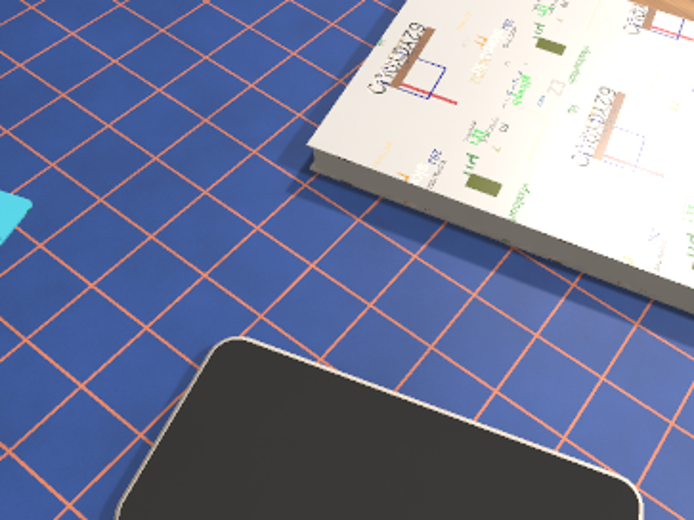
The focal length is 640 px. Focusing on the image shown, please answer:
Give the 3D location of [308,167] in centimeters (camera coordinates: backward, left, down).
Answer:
(-28.3, 1.5, -3.9)

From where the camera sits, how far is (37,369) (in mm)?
235

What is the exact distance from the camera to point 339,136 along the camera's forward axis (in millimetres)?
272

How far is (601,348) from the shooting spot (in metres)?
0.230

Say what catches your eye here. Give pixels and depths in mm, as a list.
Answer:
- phone (417, 475): 200 mm
- book (629, 150): 265 mm

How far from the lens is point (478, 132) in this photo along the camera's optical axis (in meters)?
0.272

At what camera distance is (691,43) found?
0.990ft

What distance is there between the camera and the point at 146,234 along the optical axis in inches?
10.47

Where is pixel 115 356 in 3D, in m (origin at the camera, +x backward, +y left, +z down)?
(-0.237, 0.080, 0.035)

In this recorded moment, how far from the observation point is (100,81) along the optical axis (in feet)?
1.030

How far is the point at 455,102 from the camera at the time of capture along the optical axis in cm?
28.2
